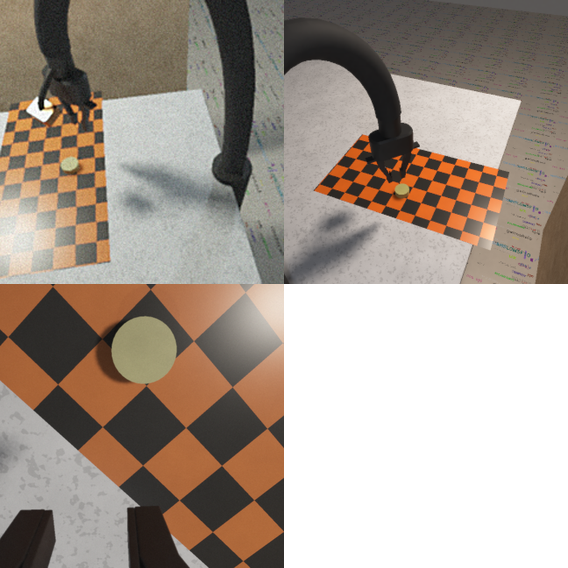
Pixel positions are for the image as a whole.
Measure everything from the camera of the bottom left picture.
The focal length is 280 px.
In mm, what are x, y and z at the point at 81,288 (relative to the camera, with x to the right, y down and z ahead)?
(-39, -87, 179)

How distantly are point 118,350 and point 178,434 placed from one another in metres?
0.079

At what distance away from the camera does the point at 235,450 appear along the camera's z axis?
0.734 feet

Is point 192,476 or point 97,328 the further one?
point 192,476

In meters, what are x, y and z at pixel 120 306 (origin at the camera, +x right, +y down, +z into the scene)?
(-0.014, -0.078, 0.185)

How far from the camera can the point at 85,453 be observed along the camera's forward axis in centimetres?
21.4

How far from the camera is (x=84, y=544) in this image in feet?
0.785

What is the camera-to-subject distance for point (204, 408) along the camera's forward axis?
21.1 centimetres

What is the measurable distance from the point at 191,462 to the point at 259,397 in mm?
69

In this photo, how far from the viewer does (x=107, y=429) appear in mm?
209

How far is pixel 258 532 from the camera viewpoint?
25.0 cm

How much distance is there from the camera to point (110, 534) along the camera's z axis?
0.782ft

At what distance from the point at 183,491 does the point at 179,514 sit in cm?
2.2

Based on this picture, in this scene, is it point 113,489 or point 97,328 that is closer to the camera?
point 97,328

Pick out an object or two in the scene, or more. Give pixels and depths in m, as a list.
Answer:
- cap [144, 350]: 0.178 m

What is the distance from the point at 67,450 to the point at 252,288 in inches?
6.67

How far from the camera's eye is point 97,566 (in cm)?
24.7
